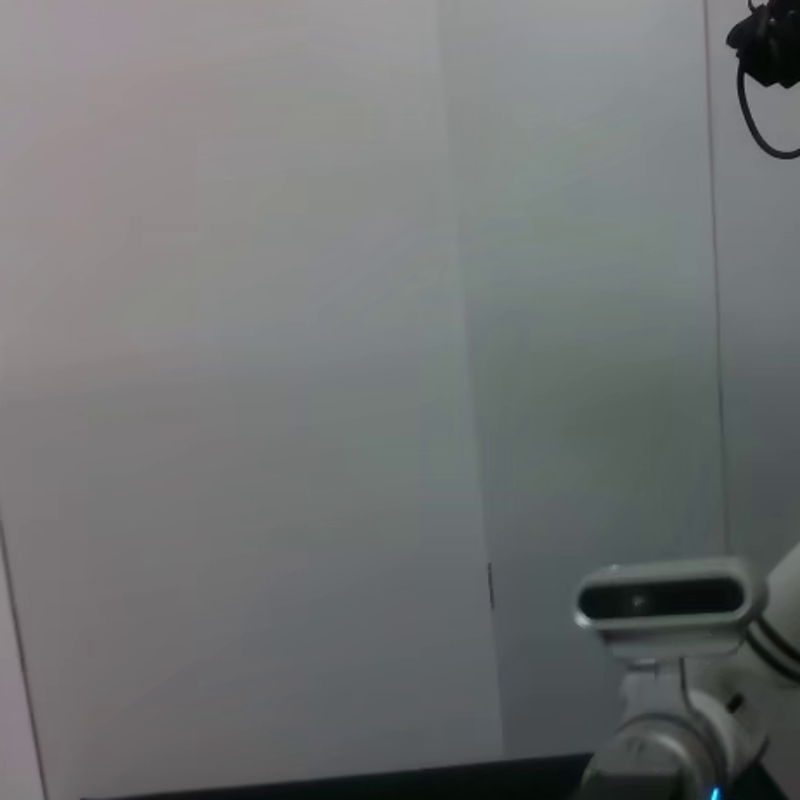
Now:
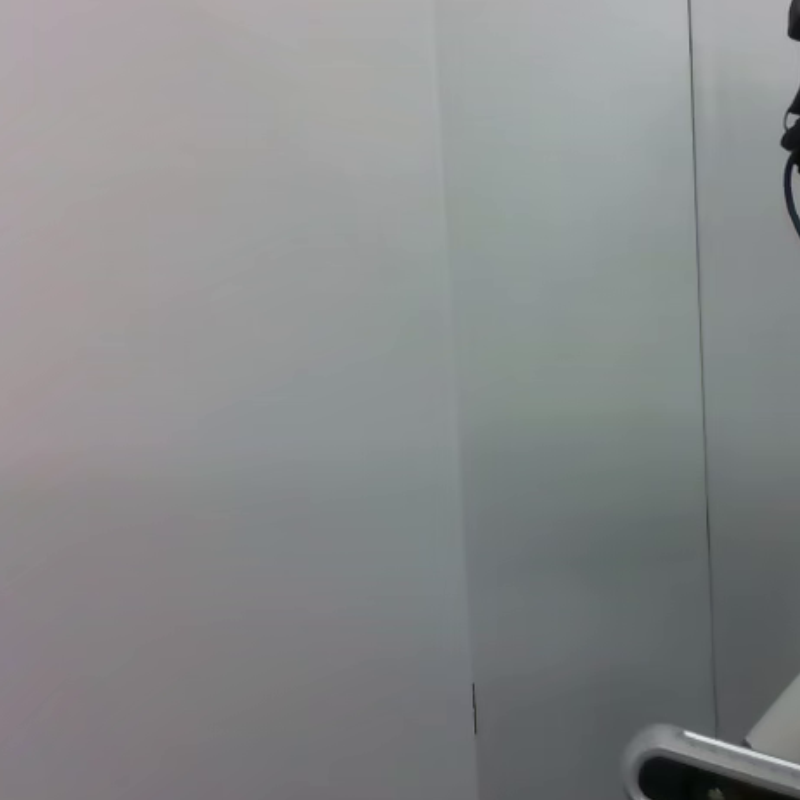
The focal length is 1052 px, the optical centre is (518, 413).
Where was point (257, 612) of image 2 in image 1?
[273, 502]
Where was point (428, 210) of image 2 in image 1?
[419, 99]
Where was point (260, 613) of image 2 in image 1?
[276, 503]
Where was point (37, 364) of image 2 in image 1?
[42, 271]
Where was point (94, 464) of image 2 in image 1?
[106, 367]
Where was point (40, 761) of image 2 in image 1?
[78, 646]
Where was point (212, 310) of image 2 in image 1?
[209, 211]
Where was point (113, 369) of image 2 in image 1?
[117, 273]
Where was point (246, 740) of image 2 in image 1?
[271, 620]
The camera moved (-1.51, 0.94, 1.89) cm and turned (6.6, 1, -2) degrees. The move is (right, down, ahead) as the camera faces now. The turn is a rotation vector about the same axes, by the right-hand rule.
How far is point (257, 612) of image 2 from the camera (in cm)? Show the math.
Match in image 1: (273, 502)
Lens distortion: small
With the camera's turn undone = (273, 502) rotated by (-6.6, -1, 2) degrees = (244, 617)
Parallax in x = 244 − 257 = -13 px
Pixels from centre = 244 − 518 = -274 px
Depth = (focal length × move right − pixels from centre × move ahead) / parallax = (1052 × (-1.51) − (-274) × 1.89) / (-13) = (-1588.52 − (-517.86)) / (-13) = -1070.66 / (-13) = 82.4 cm
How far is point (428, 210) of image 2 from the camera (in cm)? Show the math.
Match in image 1: (419, 99)
Lens distortion: small
With the camera's turn undone = (419, 99) rotated by (-6.6, -1, 2) degrees = (412, 223)
Parallax in x = 412 − 428 = -16 px
Pixels from centre = 412 − 518 = -106 px
Depth = (focal length × move right − pixels from centre × move ahead) / parallax = (1052 × (-1.51) − (-106) × 1.89) / (-16) = (-1588.52 − (-200.34)) / (-16) = -1388.18 / (-16) = 86.8 cm
